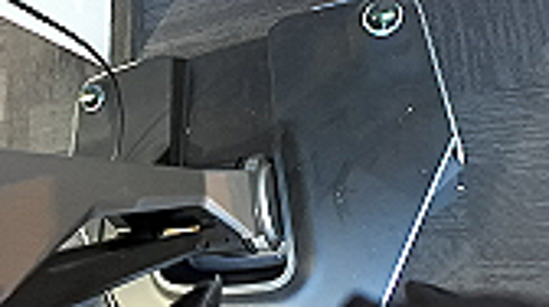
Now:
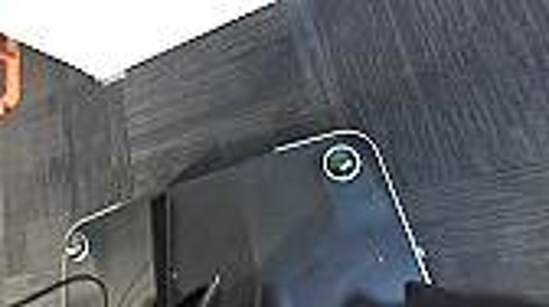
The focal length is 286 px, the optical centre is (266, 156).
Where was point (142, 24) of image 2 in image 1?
out of view
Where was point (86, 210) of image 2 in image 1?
hidden
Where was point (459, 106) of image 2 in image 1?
[495, 21]
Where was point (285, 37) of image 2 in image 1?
out of view
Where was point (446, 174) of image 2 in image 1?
[468, 88]
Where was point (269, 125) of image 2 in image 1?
hidden
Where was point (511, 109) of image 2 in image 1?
[546, 28]
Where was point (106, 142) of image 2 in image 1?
[120, 32]
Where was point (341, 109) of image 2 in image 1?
hidden
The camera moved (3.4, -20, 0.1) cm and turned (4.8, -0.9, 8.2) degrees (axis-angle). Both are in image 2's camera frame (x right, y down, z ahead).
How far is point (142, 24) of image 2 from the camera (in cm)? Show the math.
In image 1: out of view, so can't triangulate
Depth ≈ 81.6 cm
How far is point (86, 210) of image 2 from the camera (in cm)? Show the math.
In image 1: hidden, so can't triangulate
Depth ≈ 91.9 cm
